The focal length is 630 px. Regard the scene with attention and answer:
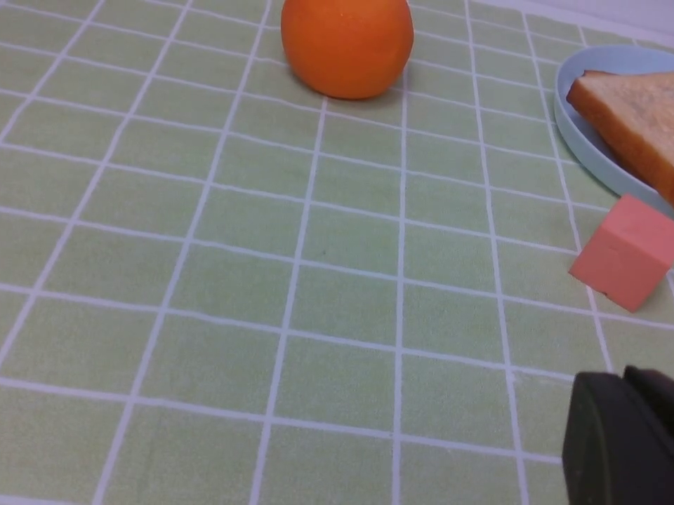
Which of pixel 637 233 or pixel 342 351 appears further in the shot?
pixel 637 233

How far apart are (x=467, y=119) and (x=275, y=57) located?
0.123m

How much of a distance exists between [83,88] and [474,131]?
21.7 cm

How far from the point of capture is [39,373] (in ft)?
0.739

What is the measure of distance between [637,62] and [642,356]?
26.4 centimetres

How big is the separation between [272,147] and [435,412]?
0.164 m

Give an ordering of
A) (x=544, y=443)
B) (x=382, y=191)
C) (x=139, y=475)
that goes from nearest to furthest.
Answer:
(x=139, y=475) < (x=544, y=443) < (x=382, y=191)

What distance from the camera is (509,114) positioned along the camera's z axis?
0.399m

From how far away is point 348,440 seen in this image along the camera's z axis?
0.228 m

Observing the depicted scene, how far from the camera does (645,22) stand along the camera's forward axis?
1.732ft

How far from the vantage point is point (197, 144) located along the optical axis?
324mm

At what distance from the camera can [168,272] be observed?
0.265m

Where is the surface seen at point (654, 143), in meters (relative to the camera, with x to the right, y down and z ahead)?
(0.173, -0.060, 0.338)

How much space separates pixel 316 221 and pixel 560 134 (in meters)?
0.187

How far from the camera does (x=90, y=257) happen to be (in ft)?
0.866

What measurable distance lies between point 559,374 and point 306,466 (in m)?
0.118

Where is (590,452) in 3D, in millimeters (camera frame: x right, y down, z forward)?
(40, 32, 97)

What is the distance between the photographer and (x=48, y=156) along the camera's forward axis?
0.299 meters

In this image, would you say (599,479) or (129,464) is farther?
(129,464)

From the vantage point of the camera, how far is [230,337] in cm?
24.9

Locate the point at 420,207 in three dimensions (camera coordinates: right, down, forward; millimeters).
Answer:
(43, -23, 323)

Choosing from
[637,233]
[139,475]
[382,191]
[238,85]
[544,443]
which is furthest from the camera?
[238,85]

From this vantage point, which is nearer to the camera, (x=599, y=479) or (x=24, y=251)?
(x=599, y=479)
